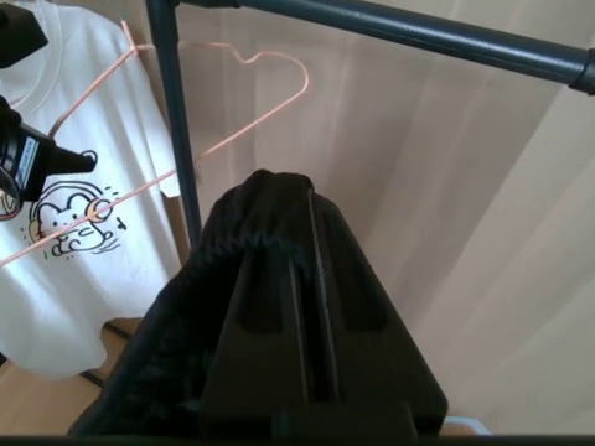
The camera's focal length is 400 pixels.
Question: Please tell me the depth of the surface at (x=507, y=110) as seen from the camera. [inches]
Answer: around 20.3 inches

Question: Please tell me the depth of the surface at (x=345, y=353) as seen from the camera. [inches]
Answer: around 3.1 inches

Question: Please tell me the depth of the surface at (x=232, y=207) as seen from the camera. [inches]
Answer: around 4.6 inches

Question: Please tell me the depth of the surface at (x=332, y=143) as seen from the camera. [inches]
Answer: around 26.3 inches

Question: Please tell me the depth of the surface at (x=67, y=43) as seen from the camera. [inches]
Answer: around 20.2 inches

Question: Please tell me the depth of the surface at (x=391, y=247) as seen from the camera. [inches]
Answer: around 31.5 inches

